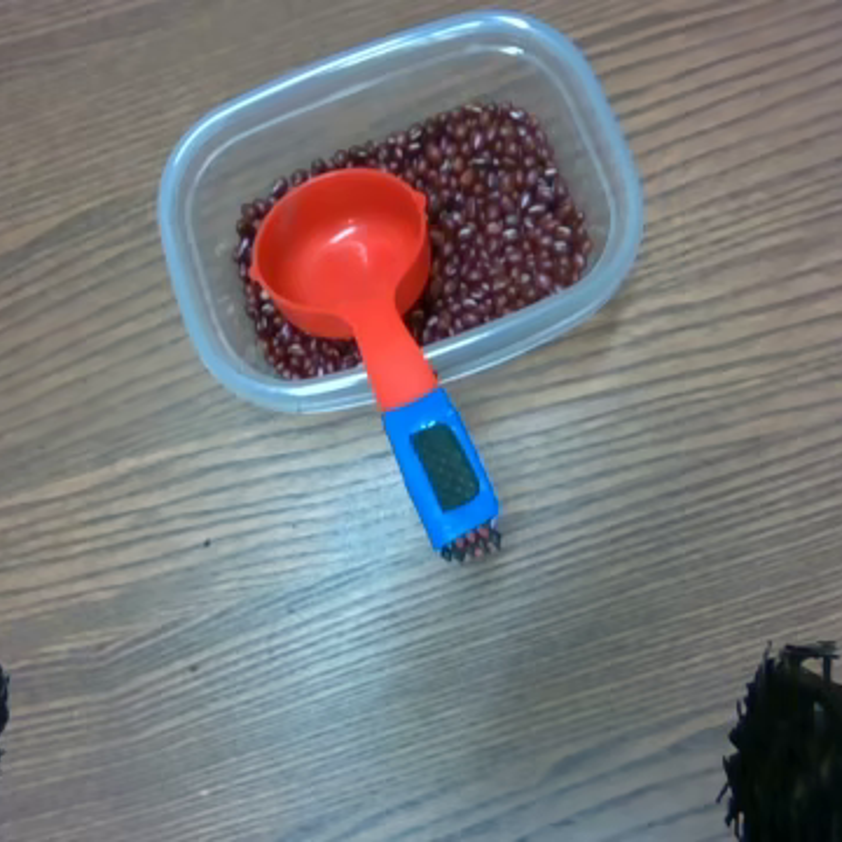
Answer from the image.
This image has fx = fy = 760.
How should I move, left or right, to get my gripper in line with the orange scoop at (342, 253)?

left

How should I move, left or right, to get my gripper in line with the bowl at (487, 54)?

right

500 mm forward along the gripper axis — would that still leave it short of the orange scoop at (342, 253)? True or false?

false

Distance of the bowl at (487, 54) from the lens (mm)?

272 mm

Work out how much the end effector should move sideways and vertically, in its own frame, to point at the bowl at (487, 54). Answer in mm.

right 37 mm; up 77 mm

